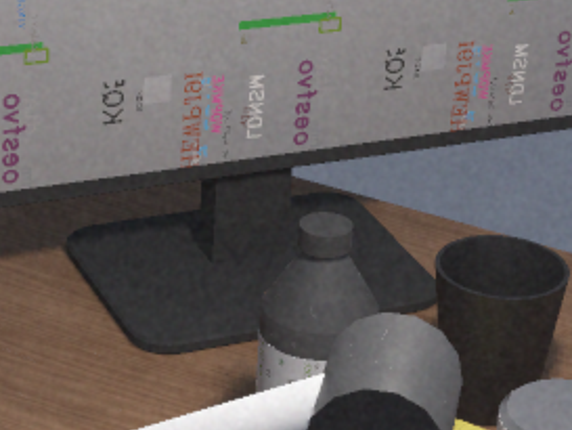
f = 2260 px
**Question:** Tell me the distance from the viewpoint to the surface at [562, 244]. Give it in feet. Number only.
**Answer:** 9.7

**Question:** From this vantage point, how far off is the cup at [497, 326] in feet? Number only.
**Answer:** 4.4

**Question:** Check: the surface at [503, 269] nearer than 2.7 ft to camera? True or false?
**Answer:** False.

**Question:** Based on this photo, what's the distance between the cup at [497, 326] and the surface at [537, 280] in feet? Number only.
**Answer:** 0.2

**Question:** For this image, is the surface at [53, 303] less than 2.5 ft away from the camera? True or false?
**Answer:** False.

